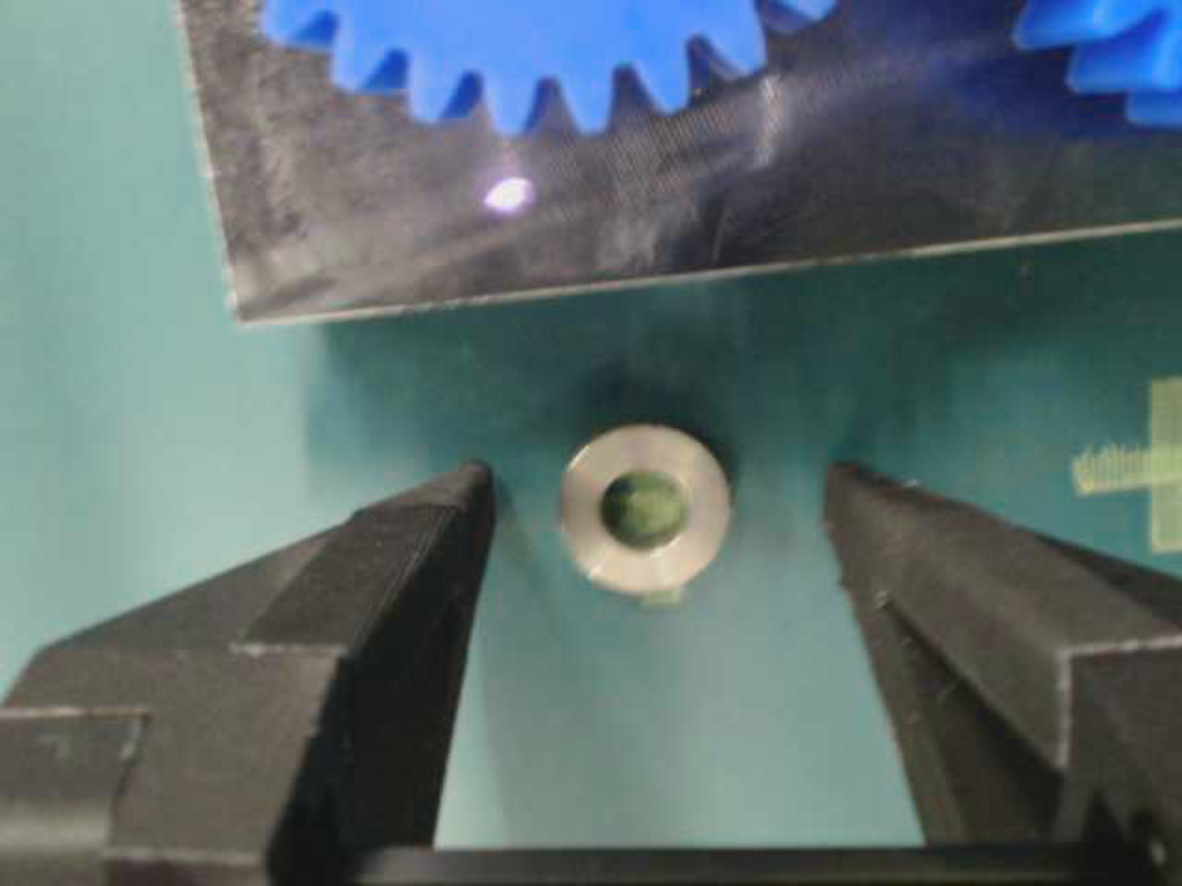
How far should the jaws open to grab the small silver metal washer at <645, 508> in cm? About 2.4 centimeters.
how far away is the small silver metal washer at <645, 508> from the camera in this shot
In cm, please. About 17.3 centimeters.
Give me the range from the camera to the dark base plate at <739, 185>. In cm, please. About 13.8 centimeters.
